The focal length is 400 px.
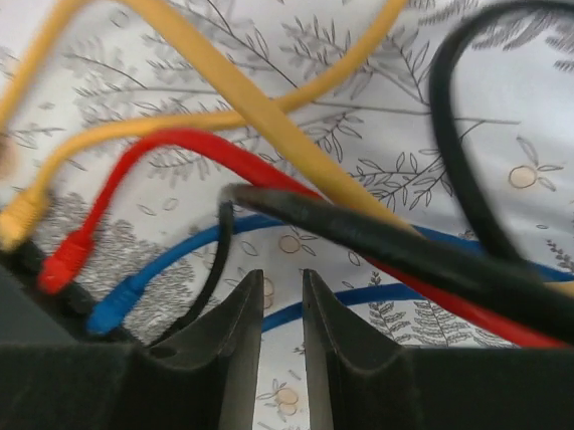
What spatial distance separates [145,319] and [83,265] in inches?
1.55

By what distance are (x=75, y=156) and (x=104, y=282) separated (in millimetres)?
61

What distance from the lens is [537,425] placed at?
29 mm

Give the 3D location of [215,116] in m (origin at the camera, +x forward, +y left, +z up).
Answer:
(0.151, 0.027, 0.037)

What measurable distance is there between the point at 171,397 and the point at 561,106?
0.141 m

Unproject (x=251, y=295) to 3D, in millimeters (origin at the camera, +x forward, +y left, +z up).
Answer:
(118, 11, -24)

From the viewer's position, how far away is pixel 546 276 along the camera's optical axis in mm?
139

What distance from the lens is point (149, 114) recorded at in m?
0.157

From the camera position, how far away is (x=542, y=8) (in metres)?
0.120

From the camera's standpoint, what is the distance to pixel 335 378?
0.215 feet

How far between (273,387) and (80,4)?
181 millimetres

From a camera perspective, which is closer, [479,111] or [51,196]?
[479,111]

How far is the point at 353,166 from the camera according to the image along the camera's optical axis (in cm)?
14.6

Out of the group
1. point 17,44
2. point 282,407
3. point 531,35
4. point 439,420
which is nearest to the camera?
point 439,420

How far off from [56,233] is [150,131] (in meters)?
0.076

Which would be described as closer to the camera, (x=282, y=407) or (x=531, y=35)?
(x=531, y=35)

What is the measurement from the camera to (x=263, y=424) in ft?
0.643

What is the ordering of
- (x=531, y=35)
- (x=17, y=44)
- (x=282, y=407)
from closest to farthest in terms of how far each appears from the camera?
(x=531, y=35) < (x=17, y=44) < (x=282, y=407)

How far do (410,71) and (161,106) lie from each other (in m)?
0.093

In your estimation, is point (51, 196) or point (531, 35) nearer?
point (531, 35)

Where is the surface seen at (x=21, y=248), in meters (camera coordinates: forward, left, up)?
(0.179, 0.122, -0.015)

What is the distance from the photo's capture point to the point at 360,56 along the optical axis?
5.25 inches

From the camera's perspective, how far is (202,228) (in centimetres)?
16.8
